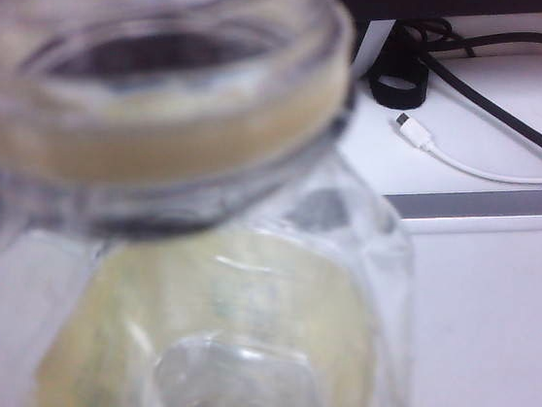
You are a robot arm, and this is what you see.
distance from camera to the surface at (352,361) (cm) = 17.9
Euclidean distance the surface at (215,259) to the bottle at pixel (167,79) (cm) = 12.3
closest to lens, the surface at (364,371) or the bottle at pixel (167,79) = surface at (364,371)
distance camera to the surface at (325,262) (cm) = 20.5
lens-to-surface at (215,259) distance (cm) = 21.1
